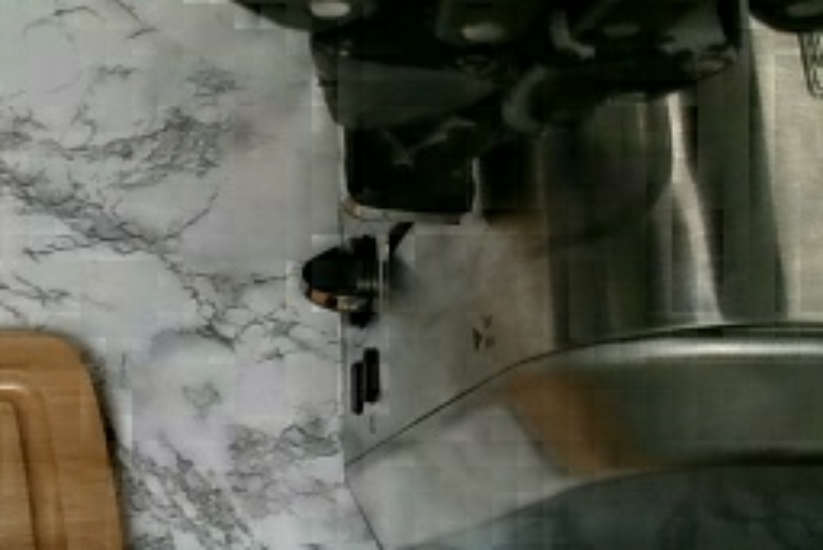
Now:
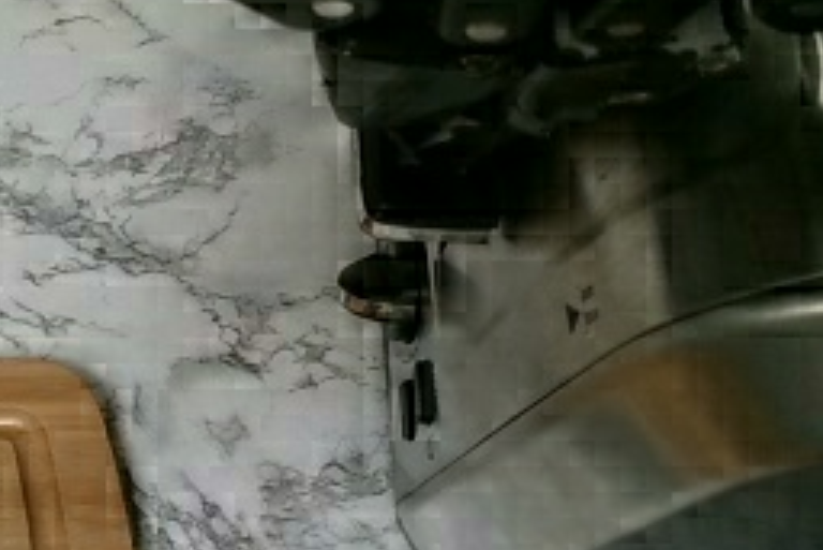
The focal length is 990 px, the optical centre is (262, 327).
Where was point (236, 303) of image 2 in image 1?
[213, 281]
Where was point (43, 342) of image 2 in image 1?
[40, 313]
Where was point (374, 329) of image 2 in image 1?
[334, 311]
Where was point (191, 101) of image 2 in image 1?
[178, 91]
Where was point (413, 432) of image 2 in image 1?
[360, 407]
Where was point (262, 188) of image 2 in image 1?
[239, 176]
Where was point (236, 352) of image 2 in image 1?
[212, 325]
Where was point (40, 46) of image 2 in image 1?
[39, 36]
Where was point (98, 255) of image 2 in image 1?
[90, 234]
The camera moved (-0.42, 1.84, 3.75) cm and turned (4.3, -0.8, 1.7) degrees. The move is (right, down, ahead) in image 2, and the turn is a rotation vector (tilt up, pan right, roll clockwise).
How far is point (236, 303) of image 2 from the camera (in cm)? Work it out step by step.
Same point in image 1: (213, 281)
Lens distortion: small
Corrected for the turn = (213, 281) rotated by (-4.3, 0.8, -1.7) degrees = (227, 357)
Parallax in y = 357 − 303 = 54 px
Pixels from centre = 357 − 327 = 30 px
Depth = (focal length × move down − pixels from centre × move ahead) / parallax = (990 × 1.84 − 30 × 3.75) / 54 = (1821.6 − 112.5) / 54 = 1709.1 / 54 = 31.6 cm
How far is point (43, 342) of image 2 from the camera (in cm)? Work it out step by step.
Same point in image 1: (40, 313)
Lens distortion: small
Corrected for the turn = (40, 313) rotated by (-4.3, 0.8, -1.7) degrees = (55, 394)
Parallax in y = 394 − 342 = 52 px
Pixels from centre = 394 − 327 = 67 px
Depth = (focal length × move down − pixels from centre × move ahead) / parallax = (990 × 1.84 − 67 × 3.75) / 52 = (1821.6 − 251.25) / 52 = 1570.35 / 52 = 30.2 cm
